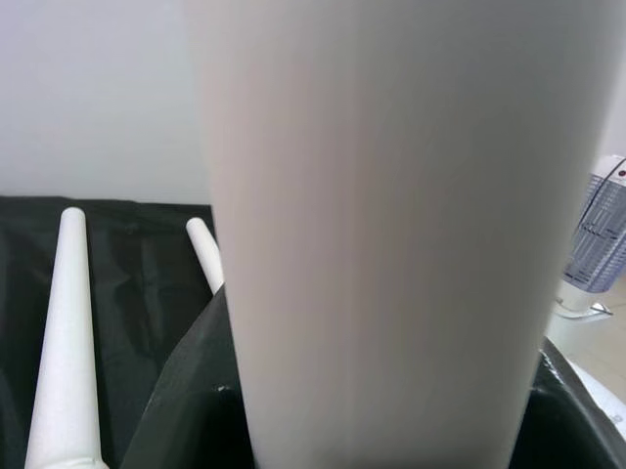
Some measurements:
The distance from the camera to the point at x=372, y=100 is 4.6 centimetres.
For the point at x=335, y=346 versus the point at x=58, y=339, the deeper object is the point at x=58, y=339.
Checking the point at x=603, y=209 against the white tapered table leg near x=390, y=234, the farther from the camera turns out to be the point at x=603, y=209.
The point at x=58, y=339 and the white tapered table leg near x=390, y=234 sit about 32.5 centimetres from each other.
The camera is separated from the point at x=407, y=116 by 4.6 centimetres.
